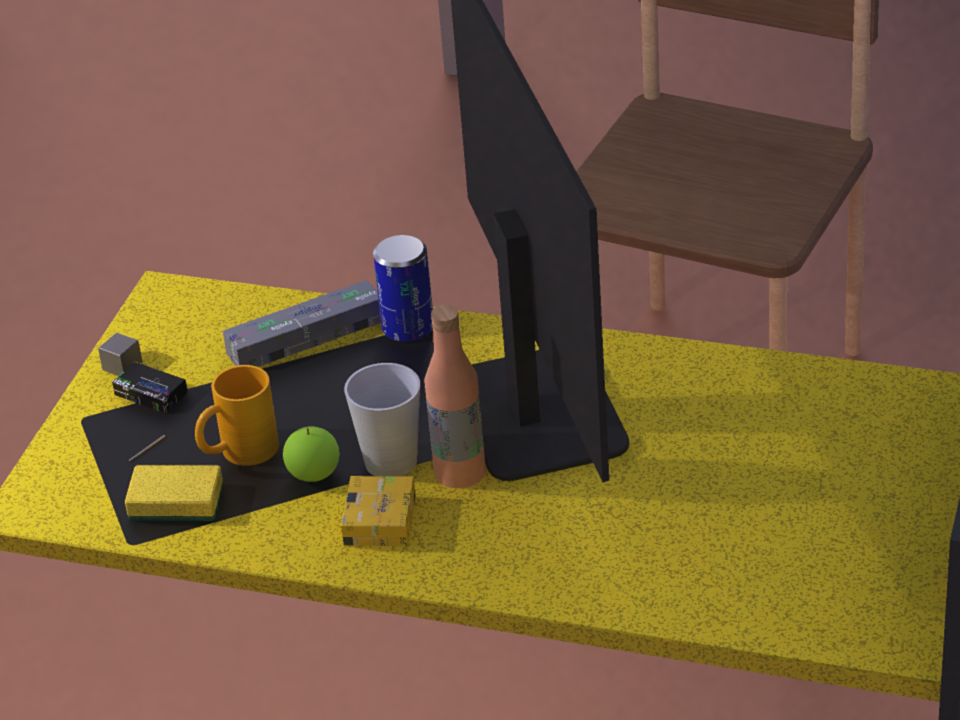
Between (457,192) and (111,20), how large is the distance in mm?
1103

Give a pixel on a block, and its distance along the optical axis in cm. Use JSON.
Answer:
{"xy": [119, 353], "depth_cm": 307.1}

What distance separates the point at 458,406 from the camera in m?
2.809

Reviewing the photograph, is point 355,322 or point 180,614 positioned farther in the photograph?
point 180,614

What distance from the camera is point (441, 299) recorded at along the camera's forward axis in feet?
15.471

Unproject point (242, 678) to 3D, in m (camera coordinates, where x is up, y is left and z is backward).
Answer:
(-0.504, 0.376, -3.954)

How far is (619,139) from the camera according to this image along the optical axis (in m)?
4.268

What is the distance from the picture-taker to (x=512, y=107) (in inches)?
107.29

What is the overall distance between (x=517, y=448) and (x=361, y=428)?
0.623 ft

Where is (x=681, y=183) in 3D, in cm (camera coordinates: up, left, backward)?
(29.3, -33.5, -415.0)

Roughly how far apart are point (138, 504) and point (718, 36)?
2.836 metres

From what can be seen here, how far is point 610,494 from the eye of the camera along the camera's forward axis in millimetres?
2857

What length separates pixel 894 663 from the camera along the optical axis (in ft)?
8.577

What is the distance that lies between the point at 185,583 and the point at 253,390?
1253mm

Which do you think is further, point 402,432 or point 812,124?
point 812,124

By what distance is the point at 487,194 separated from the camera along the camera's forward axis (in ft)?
9.789

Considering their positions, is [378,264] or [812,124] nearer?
[378,264]

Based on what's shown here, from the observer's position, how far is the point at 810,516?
9.199 feet

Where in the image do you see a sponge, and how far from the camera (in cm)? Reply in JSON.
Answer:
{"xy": [174, 493], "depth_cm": 286.4}
